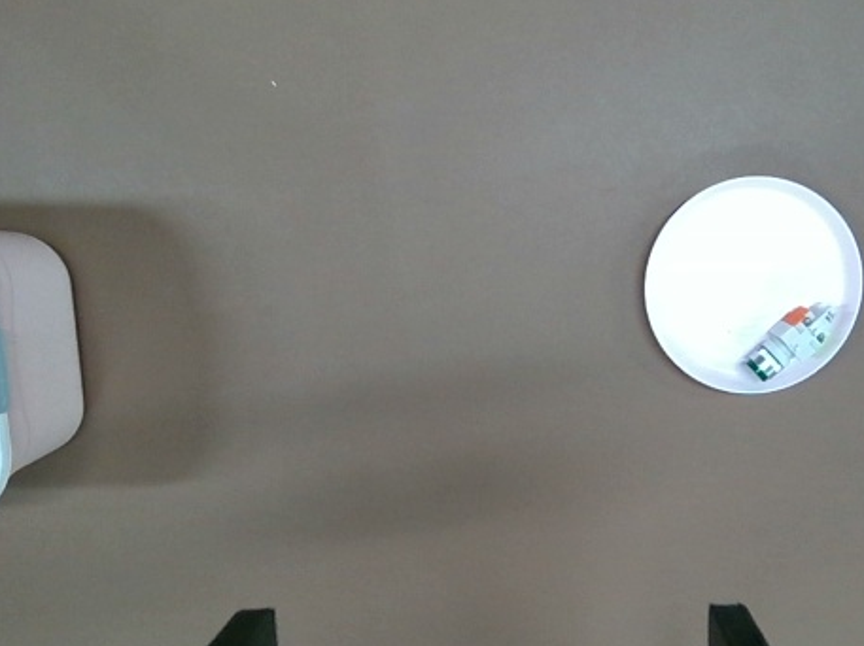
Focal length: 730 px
The real-world width of the white plate at (757, 248) is close to 7.2 inches.
The white plate at (757, 248) sits 24.6 inches from the camera.
